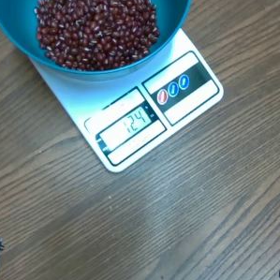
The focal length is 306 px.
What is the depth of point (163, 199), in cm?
32.1
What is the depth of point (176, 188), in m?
0.324
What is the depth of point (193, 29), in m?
0.357
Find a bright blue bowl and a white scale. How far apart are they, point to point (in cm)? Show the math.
Bright blue bowl: at (88, 19), depth: about 28.9 cm
White scale: at (140, 116), depth: about 31.6 cm
Gap in the image plane: about 10.4 cm
Depth gap = 31.6 - 28.9 = 2.7 cm
Distance = sqrt(gap in the image plane^2 + depth gap^2) = sqrt(10.4^2 + 2.7^2) = 10.7 cm
